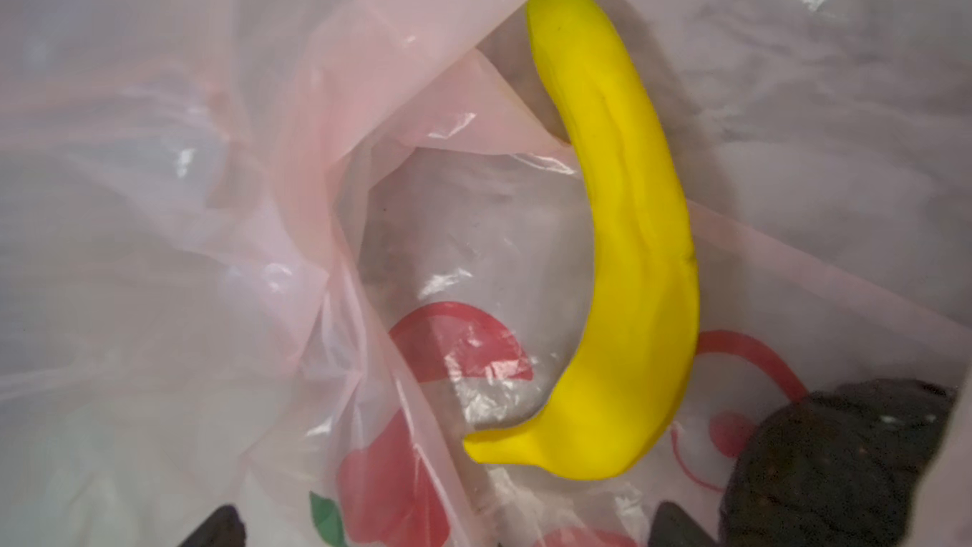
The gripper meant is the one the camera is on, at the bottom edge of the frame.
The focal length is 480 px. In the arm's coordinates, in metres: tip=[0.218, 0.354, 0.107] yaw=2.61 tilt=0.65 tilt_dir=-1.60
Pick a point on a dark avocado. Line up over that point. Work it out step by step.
Dark avocado: at (826, 470)
Spot straight below the gripper: (516, 433)
Error right in the picture ≈ 0.081 m
Error up in the picture ≈ 0.002 m
Picture right, in the arm's axes = (cos(yaw), sin(yaw)) = (cos(2.61), sin(2.61)) = (-0.862, 0.507)
Picture up, in the arm's axes = (-sin(yaw), cos(yaw)) = (-0.507, -0.862)
Move = error right × picture right + error up × picture up = 0.081 × (-0.862, 0.507) + 0.002 × (-0.507, -0.862) = (-0.071, 0.039) m
Target = tip + move = (0.218, 0.354) + (-0.071, 0.039) = (0.147, 0.393) m
Distance to move = √((-0.071)² + 0.039²) = 0.081 m
Already lined up (within 0.02 m)? 0.081 ≥ 0.02, so no
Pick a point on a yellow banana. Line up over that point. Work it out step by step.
Yellow banana: at (625, 247)
Spot straight below the gripper: (516, 433)
Error right in the picture ≈ 0.037 m
Error up in the picture ≈ 0.056 m
Picture right, in the arm's axes = (cos(yaw), sin(yaw)) = (cos(2.61), sin(2.61)) = (-0.862, 0.507)
Picture up, in the arm's axes = (-sin(yaw), cos(yaw)) = (-0.507, -0.862)
Move = error right × picture right + error up × picture up = 0.037 × (-0.862, 0.507) + 0.056 × (-0.507, -0.862) = (-0.060, -0.030) m
Target = tip + move = (0.218, 0.354) + (-0.060, -0.030) = (0.158, 0.324) m
Distance to move = √((-0.060)² + (-0.030)²) = 0.067 m
Already lined up (within 0.02 m)? 0.067 ≥ 0.02, so no
